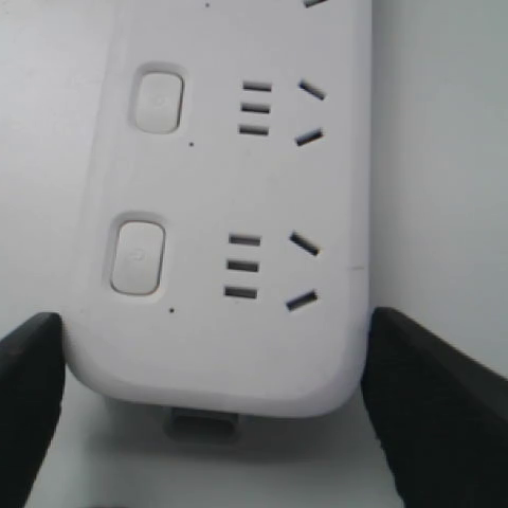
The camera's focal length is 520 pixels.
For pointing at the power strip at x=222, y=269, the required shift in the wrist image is up.
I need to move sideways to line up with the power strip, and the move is 1 mm to the right.
